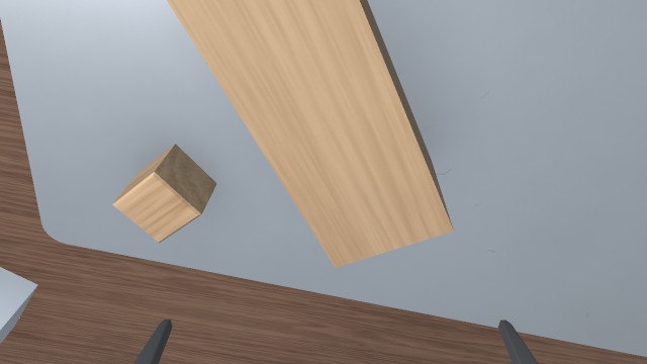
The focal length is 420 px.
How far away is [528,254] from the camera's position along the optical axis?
237 mm

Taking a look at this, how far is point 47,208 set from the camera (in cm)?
23.9

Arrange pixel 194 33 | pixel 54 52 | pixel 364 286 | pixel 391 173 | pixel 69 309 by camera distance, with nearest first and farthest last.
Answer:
pixel 194 33 → pixel 391 173 → pixel 54 52 → pixel 364 286 → pixel 69 309

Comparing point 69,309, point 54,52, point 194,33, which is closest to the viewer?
point 194,33

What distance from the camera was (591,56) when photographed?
176 millimetres

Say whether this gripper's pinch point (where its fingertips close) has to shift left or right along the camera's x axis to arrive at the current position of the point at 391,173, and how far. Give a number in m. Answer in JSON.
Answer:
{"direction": "right", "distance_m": 0.021}

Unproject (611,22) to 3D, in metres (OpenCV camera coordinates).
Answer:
(0.116, -0.064, 0.169)

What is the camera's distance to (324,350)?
0.296 m

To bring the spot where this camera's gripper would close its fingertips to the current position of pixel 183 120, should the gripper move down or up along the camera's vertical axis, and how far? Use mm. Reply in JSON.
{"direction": "up", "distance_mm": 77}

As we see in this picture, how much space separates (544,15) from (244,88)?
125 mm

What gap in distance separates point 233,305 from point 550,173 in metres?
0.203

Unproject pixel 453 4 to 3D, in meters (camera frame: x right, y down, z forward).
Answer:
(0.052, -0.072, 0.168)

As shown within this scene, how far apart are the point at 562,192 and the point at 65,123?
0.252 meters

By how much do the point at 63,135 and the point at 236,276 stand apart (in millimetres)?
123

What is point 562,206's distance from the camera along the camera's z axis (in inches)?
8.59

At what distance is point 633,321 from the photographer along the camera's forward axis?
0.857 ft

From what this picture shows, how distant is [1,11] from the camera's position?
18.0 centimetres

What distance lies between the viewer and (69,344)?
0.311 metres

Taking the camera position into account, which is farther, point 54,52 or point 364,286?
point 364,286

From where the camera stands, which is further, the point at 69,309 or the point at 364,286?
the point at 69,309

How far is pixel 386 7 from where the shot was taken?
17.1 centimetres

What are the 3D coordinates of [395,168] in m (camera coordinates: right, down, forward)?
(0.025, -0.005, 0.148)

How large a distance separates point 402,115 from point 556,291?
0.184 metres

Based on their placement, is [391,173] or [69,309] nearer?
[391,173]

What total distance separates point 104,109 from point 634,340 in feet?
1.125

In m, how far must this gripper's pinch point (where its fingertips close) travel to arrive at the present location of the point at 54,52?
0.171

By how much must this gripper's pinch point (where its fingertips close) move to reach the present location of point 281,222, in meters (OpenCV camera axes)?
(-0.027, -0.023, 0.097)
